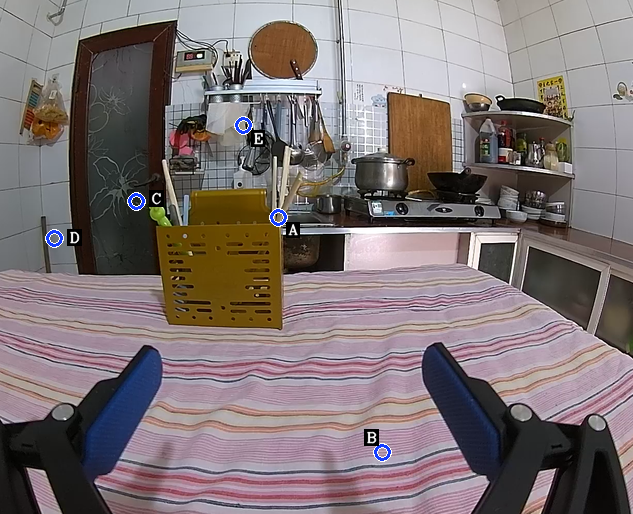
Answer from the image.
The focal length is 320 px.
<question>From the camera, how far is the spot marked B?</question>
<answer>0.19 m</answer>
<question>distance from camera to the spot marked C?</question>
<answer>1.53 m</answer>
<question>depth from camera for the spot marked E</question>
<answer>1.43 m</answer>
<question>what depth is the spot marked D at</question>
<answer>1.45 m</answer>
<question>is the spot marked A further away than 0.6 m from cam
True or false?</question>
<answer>false</answer>
